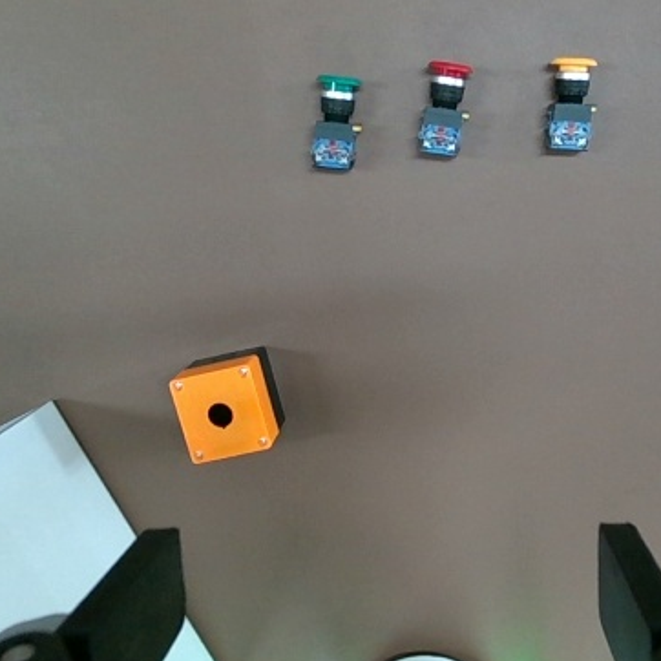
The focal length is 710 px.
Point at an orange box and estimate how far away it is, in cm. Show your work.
Pixel: (223, 395)
Endpoints: (215, 356), (239, 453)
Apparent span = √((239 − 215)² + (453 − 356)²) = 100 px
Real span ≈ 8.8 cm
Depth = focal length × real span ÷ apparent span = 710 × 8.8 ÷ 100 = 62.5 cm
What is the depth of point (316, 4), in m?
0.607
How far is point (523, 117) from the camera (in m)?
0.624
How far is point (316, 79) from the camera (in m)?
0.618
